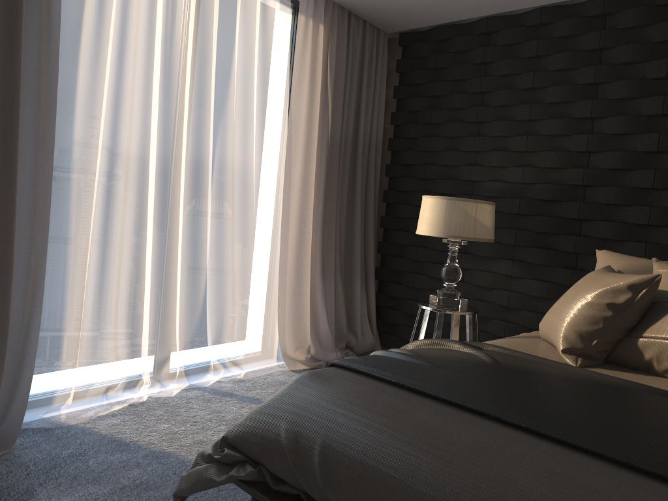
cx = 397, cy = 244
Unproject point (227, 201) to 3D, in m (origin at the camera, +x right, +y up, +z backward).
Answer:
(-0.98, 0.25, -3.34)

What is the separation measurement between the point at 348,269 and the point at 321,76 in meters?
1.38

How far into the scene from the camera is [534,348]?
7.83ft

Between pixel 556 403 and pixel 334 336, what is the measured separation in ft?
8.99

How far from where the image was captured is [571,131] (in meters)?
3.43

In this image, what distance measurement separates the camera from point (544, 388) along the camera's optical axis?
1.72 m

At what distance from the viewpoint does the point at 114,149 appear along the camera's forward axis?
108 inches

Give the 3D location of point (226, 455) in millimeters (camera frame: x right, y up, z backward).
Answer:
(-529, -649, -1771)

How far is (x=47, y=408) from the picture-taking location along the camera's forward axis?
2637mm

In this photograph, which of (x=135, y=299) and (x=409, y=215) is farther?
(x=409, y=215)

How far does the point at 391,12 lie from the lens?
398 cm

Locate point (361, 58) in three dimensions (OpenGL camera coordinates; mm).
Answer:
(-261, 1383, -4257)

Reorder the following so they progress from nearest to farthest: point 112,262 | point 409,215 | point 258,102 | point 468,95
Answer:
point 112,262
point 258,102
point 468,95
point 409,215

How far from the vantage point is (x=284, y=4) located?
3571 mm

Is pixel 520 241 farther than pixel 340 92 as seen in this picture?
No

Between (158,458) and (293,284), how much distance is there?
1629mm

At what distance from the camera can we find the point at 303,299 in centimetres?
386

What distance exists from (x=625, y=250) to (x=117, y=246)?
2670mm

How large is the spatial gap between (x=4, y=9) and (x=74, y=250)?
102cm

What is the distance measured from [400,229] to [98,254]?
7.06ft

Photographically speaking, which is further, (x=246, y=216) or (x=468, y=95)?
(x=468, y=95)

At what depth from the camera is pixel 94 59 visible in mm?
2611

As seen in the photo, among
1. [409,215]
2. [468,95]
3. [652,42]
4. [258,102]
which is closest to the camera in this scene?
[652,42]
